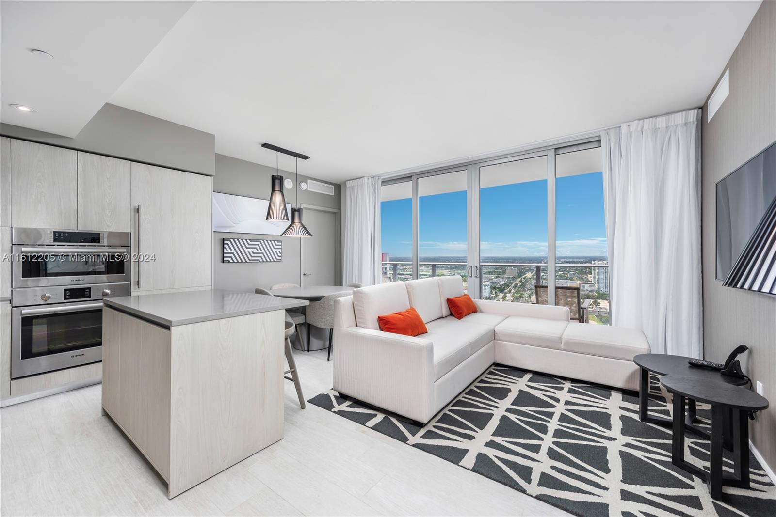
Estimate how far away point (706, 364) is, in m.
2.100
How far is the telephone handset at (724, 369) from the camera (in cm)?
196.3
